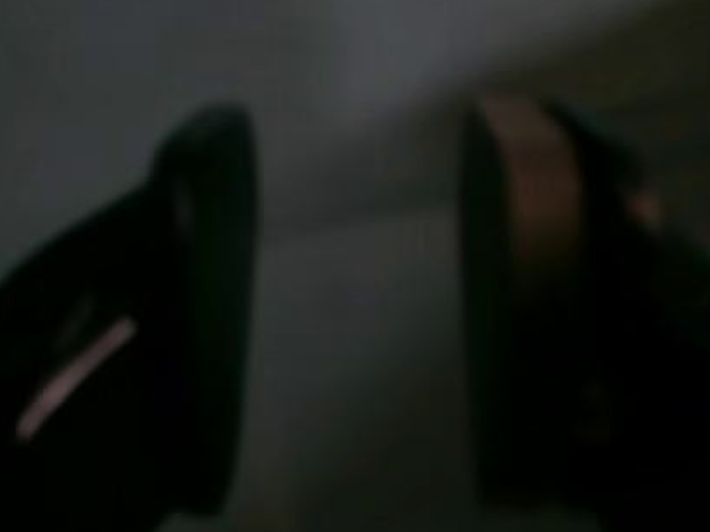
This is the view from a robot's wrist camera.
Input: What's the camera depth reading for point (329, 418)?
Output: Somewhere near 202 millimeters.
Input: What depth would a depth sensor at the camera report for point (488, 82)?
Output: About 213 millimeters from the camera.
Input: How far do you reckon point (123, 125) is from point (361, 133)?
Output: Around 51 millimeters, point to point.
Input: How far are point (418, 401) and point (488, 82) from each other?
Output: 74 millimeters or so.
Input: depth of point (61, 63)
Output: Point (61, 63) sits about 199 millimeters away.
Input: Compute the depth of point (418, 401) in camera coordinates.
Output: That's 205 millimeters.
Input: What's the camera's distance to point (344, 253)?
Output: 205 millimeters, roughly.
